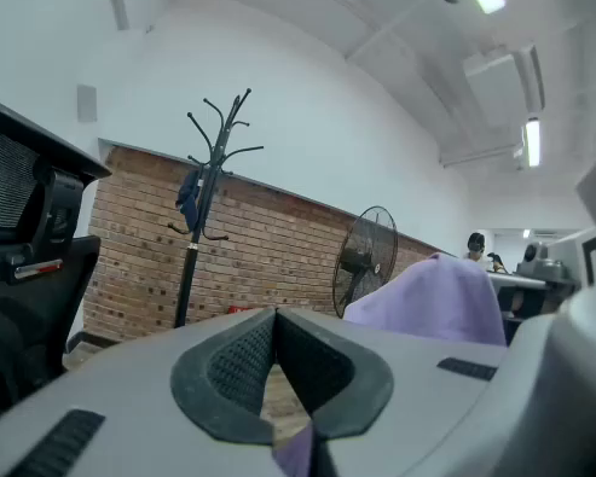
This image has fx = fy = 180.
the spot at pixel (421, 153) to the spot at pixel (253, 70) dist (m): 2.3
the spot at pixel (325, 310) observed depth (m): 1.6
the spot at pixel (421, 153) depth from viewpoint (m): 2.1
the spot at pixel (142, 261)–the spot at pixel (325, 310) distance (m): 1.5
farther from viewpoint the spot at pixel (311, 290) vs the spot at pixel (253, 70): spot at pixel (311, 290)
